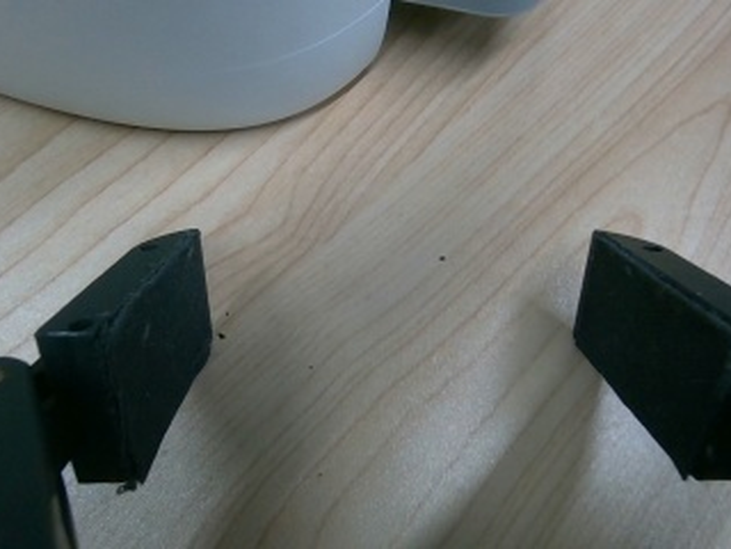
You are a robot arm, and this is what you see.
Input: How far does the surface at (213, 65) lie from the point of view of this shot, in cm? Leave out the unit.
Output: 10.4
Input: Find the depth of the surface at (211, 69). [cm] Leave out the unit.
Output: 10.5
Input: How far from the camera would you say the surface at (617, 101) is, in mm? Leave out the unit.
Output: 132
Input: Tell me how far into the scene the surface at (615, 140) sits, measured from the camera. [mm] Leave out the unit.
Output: 127
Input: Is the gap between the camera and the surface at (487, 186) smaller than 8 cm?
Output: No.
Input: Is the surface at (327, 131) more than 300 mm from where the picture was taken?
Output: No.
